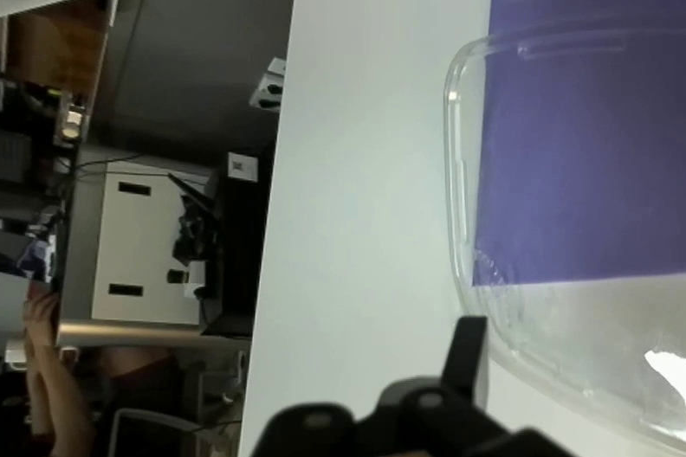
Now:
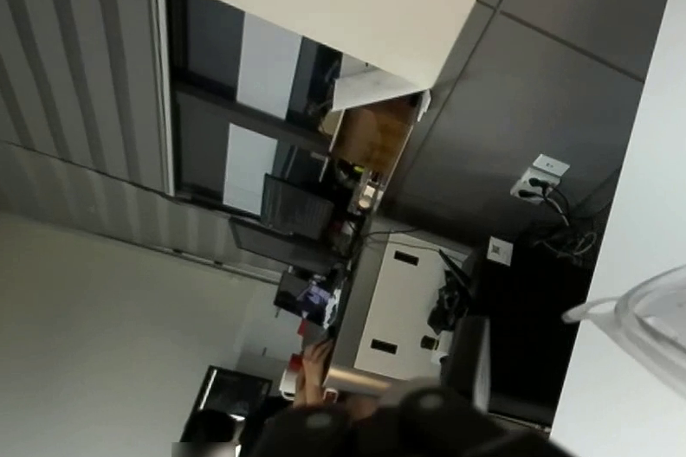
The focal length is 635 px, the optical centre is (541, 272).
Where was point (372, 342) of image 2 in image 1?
[109, 287]
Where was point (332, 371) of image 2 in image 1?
[64, 327]
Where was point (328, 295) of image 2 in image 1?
[46, 245]
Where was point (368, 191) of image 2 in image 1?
[73, 118]
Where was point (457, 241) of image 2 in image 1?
[192, 163]
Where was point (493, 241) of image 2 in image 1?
[232, 158]
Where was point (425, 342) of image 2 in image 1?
[172, 276]
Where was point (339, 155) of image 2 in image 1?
[21, 77]
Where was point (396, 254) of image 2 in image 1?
[120, 185]
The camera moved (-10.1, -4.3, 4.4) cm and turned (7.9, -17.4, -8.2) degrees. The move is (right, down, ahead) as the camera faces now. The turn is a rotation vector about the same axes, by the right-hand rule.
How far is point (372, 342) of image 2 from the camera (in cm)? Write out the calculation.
Match in image 1: (109, 287)
Lens distortion: small
Without the rotation = (109, 287) rotated by (-7.9, 17.4, 8.2) degrees = (343, 326)
Shift in x = 343 − 372 = -29 px
Pixels from centre = 343 − 541 = -198 px
Depth = (focal length × move right − pixels from centre × move ahead) ÷ shift = (635 × (-10.1) − (-198) × 4.4) ÷ (-29) = (-6413.5 − (-871.2)) ÷ (-29) = -5542.3 ÷ (-29) = 191.1 cm
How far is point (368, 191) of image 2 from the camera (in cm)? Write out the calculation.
Match in image 1: (73, 118)
Lens distortion: small
Without the rotation = (73, 118) rotated by (-7.9, 17.4, 8.2) degrees = (345, 182)
Shift in x = 345 − 368 = -23 px
Pixels from centre = 345 − 541 = -196 px
Depth = (focal length × move right − pixels from centre × move ahead) ÷ shift = (635 × (-10.1) − (-196) × 4.4) ÷ (-23) = (-6413.5 − (-862.4)) ÷ (-23) = -5551.1 ÷ (-23) = 241.4 cm
